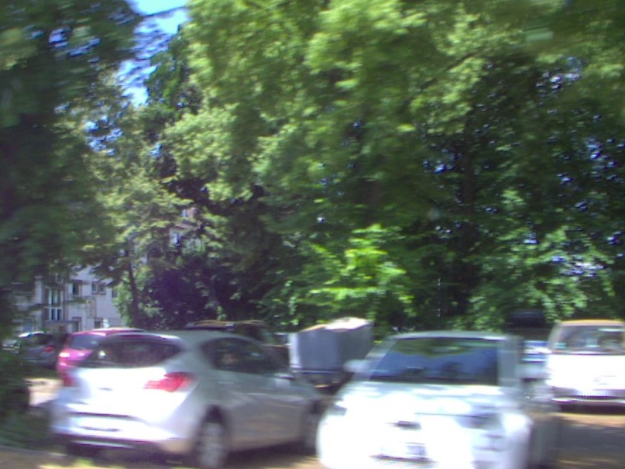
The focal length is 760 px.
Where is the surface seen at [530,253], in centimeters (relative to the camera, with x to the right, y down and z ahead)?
(742, 75, 2905)

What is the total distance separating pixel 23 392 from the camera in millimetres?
10500

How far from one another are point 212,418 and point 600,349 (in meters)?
9.82

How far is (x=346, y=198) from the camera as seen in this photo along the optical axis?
67.2ft

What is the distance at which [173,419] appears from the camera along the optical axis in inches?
275

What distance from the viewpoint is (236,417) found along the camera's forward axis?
787 cm

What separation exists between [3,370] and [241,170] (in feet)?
71.4

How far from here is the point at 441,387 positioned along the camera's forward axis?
7.03m

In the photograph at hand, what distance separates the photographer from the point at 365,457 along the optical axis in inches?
260

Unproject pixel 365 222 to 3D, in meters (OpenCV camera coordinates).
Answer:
(1.26, -0.27, 19.99)

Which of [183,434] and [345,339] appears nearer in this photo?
[183,434]

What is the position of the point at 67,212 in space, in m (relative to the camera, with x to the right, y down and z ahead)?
(-2.79, -0.28, 8.50)

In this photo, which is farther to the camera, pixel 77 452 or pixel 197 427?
pixel 77 452

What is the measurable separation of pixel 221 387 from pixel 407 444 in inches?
81.6

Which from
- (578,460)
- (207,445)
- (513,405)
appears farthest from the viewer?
(578,460)

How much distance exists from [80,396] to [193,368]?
1.20m

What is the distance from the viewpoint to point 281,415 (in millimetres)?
8870

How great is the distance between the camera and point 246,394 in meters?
8.07

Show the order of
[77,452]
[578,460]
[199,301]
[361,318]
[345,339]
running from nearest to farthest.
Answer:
[77,452] < [578,460] < [345,339] < [361,318] < [199,301]

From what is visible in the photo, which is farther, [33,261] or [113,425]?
[33,261]

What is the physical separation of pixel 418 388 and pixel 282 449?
3.81m

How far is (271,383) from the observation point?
344 inches

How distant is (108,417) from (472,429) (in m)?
3.31
